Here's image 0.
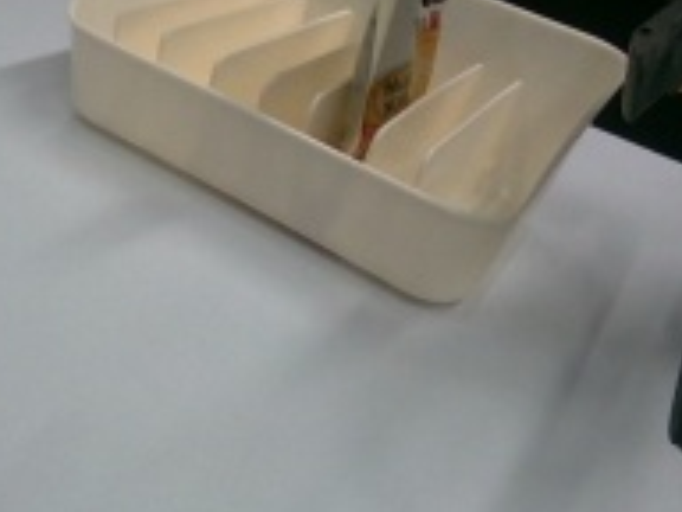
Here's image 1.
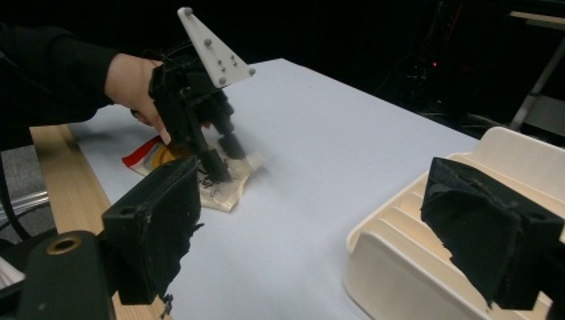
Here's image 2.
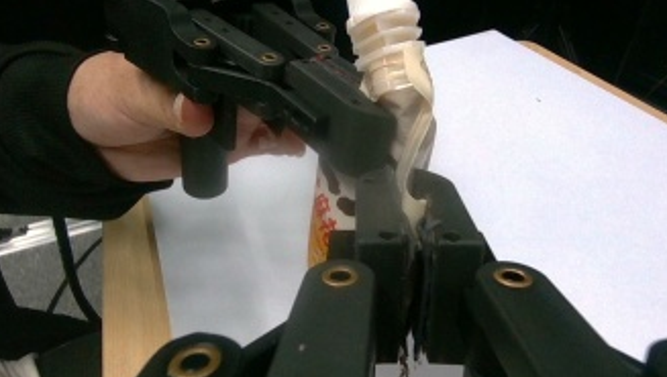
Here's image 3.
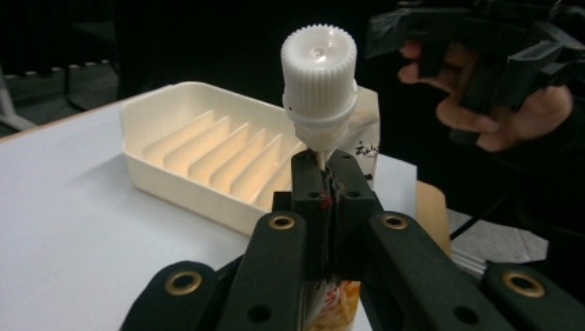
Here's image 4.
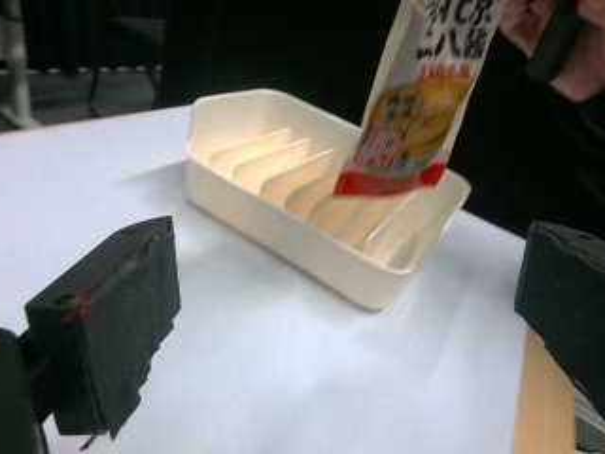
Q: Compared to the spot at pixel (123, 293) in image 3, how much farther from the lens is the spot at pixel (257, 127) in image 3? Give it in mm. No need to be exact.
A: The front-to-back separation from the spot at pixel (123, 293) in image 3 back to the spot at pixel (257, 127) in image 3 is 147 mm.
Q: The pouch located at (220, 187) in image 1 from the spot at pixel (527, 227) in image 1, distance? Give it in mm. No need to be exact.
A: The spot at pixel (527, 227) in image 1 lies at a distance from the pouch located at (220, 187) in image 1 of about 282 mm.
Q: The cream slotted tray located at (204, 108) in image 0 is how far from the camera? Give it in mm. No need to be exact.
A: The cream slotted tray located at (204, 108) in image 0 is at a depth of 320 mm.
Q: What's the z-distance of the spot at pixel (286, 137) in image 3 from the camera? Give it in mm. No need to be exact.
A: From where the picture was taken, the spot at pixel (286, 137) in image 3 is about 375 mm away.
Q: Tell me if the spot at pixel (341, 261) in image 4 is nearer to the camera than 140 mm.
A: No
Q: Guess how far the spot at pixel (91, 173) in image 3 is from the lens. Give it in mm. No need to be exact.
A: The scene depth at the spot at pixel (91, 173) in image 3 is 346 mm.
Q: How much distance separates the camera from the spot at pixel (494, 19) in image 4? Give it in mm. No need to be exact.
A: The image puts the spot at pixel (494, 19) in image 4 at a depth of 223 mm.
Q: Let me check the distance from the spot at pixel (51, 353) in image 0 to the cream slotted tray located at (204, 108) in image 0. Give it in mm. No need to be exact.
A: Between the spot at pixel (51, 353) in image 0 and the cream slotted tray located at (204, 108) in image 0, the distance is 126 mm.
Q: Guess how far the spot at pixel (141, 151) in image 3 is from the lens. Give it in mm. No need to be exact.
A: The range from the camera to the spot at pixel (141, 151) in image 3 is 331 mm.
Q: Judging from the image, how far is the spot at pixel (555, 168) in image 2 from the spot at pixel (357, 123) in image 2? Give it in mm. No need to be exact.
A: The actual distance between the spot at pixel (555, 168) in image 2 and the spot at pixel (357, 123) in image 2 is close to 341 mm.
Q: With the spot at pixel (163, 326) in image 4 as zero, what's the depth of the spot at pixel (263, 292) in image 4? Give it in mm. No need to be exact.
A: Along the optical axis, the spot at pixel (263, 292) in image 4 is offset behind the spot at pixel (163, 326) in image 4 by 231 mm.
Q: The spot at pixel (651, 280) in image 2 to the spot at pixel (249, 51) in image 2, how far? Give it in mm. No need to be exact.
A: The spot at pixel (651, 280) in image 2 and the spot at pixel (249, 51) in image 2 are 318 mm apart.
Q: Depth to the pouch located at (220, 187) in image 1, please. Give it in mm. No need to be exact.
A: Looking through the camera, the pouch located at (220, 187) in image 1 is about 316 mm away.
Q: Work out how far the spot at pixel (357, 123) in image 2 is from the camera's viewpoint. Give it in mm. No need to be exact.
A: The spot at pixel (357, 123) in image 2 has a depth from the camera of 123 mm.
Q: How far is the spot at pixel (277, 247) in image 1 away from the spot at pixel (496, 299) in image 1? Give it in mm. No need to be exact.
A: A straight line from the spot at pixel (277, 247) in image 1 to the spot at pixel (496, 299) in image 1 would be 217 mm long.
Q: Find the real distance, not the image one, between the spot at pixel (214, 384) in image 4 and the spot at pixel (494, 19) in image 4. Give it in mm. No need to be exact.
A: From the spot at pixel (214, 384) in image 4 to the spot at pixel (494, 19) in image 4 it is 261 mm.
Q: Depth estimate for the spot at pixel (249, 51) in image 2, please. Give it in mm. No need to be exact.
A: The camera sees the spot at pixel (249, 51) in image 2 at a depth of 144 mm.
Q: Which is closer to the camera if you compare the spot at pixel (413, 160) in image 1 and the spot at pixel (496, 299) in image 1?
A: Comparing the spot at pixel (413, 160) in image 1 with the spot at pixel (496, 299) in image 1, the nearer to the camera is the spot at pixel (496, 299) in image 1.
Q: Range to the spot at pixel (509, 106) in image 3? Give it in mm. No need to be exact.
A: The distance from the camera to the spot at pixel (509, 106) in image 3 is 144 mm.
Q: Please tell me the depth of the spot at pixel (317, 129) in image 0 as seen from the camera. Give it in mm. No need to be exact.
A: The camera sees the spot at pixel (317, 129) in image 0 at a depth of 316 mm.
